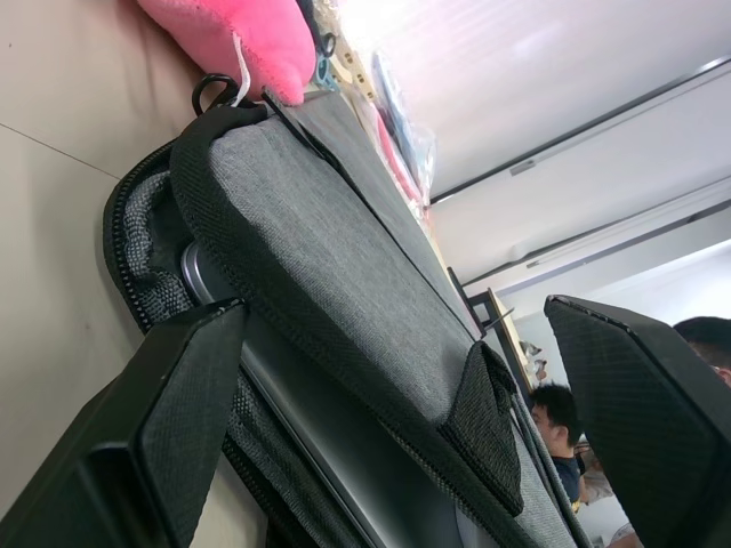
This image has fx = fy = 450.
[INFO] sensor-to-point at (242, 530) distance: 0.117 m
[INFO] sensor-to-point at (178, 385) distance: 0.066 m
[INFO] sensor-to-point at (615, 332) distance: 0.076 m
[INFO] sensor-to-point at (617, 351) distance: 0.075 m
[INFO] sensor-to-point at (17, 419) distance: 0.083 m
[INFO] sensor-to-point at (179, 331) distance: 0.073 m
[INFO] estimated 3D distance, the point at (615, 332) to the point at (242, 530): 0.104 m
